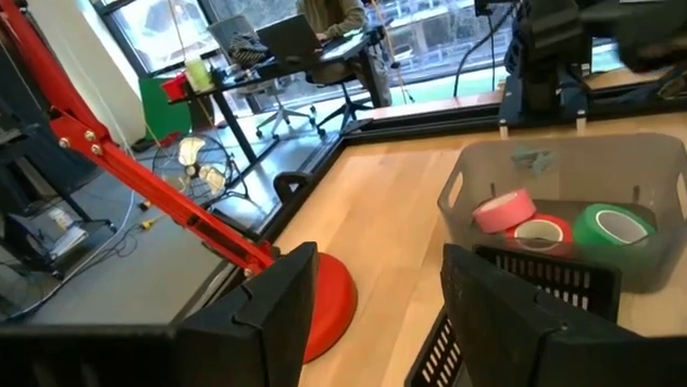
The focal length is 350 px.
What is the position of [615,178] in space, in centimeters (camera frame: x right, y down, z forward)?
(29.3, -1.6, 37.3)

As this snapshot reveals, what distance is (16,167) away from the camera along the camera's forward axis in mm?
2960

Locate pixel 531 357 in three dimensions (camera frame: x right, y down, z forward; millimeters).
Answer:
(33, 29, 62)

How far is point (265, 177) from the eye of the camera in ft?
9.719

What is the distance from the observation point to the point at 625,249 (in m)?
0.284

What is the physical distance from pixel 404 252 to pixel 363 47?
1.925 m

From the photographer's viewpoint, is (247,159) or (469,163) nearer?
(469,163)

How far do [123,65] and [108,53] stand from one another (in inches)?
8.23

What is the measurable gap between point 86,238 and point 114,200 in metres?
0.699

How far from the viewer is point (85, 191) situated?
4.225 meters

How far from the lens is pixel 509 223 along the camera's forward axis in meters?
0.366

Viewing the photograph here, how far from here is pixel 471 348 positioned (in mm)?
85

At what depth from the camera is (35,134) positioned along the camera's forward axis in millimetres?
2851

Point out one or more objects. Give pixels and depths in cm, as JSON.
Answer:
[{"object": "grey bin", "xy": [666, 161], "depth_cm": 33.1}]

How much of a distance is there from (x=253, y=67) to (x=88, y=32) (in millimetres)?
3350

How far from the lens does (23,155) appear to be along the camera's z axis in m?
2.761

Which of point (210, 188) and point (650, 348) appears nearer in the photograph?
point (650, 348)

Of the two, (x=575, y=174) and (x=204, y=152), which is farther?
(x=204, y=152)
